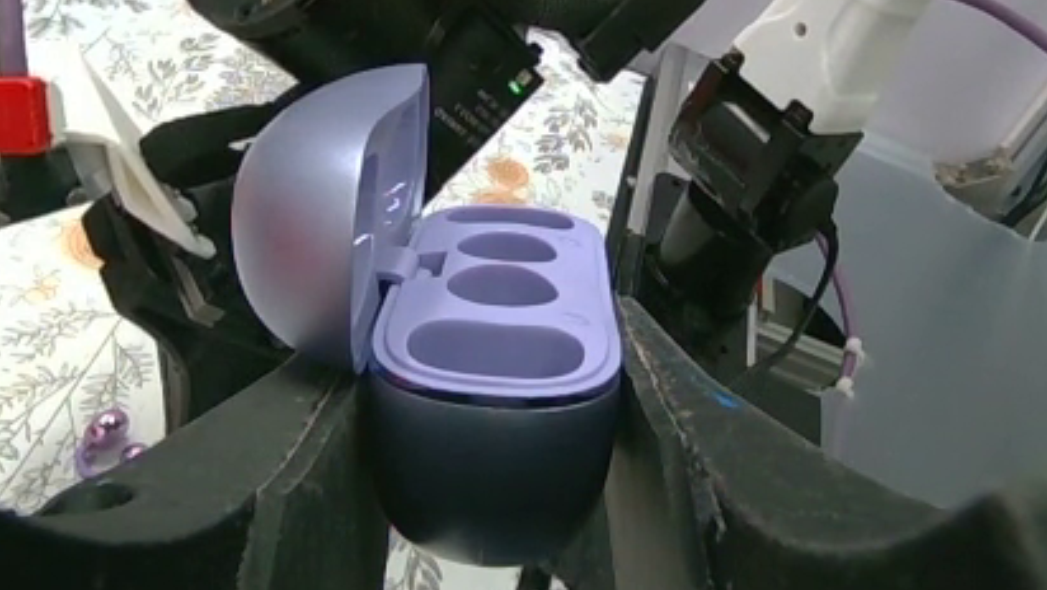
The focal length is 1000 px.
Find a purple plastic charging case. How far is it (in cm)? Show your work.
Pixel: (473, 321)
Opposite edges: (312, 94), (586, 516)
Span in the image = √((586 − 312)² + (516 − 94)²) = 503 px
Real span ≈ 5.4 cm
Depth = focal length × real span ÷ span in the image = 1000 × 5.4 ÷ 503 = 10.7 cm
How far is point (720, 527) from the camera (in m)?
0.068
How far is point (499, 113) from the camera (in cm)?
31.6
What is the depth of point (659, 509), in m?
0.090
